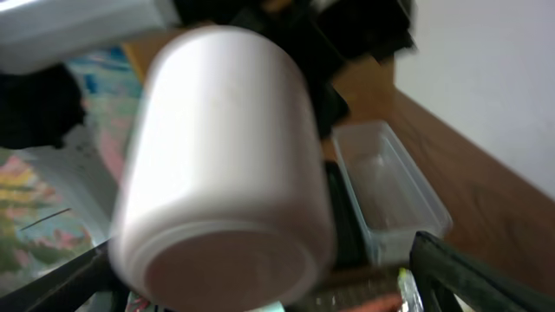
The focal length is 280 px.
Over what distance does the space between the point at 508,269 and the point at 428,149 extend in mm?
327

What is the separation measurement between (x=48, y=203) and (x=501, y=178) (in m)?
1.40

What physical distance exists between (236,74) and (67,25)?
229 millimetres

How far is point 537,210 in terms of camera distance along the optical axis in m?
0.51

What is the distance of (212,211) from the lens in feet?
0.21

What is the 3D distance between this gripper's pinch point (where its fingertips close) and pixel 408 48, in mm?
136

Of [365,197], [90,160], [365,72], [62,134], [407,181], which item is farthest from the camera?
[365,72]

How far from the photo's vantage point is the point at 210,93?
0.09 metres

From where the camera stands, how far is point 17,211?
3.400 ft

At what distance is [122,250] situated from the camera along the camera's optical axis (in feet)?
0.23

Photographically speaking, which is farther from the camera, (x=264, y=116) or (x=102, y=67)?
(x=102, y=67)

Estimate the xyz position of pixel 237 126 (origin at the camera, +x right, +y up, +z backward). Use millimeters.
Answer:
(-10, 8, -77)

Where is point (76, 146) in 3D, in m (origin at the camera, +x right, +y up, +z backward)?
(-0.242, 0.010, -0.340)

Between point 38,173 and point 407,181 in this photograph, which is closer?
point 38,173

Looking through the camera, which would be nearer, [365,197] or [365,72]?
[365,197]

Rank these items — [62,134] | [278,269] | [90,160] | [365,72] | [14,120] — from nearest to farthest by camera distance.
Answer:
[278,269]
[14,120]
[62,134]
[90,160]
[365,72]

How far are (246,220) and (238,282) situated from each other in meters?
0.03

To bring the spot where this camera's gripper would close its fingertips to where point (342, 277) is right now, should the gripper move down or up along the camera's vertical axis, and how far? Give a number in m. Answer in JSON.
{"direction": "down", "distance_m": 0.175}

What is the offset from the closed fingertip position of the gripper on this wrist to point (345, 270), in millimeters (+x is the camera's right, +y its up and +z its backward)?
(122, -165, -387)

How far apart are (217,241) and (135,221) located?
0.067 ft

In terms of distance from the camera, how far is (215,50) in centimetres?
9.8

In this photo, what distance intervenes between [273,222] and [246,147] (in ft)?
0.07

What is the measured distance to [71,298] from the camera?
6.1cm

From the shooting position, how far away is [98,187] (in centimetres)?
37.6

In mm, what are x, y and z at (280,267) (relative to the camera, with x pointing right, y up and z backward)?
(2, -31, -76)

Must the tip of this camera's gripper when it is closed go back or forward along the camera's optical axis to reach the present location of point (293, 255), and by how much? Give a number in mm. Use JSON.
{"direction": "back", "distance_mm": 22}

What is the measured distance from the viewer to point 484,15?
572 millimetres
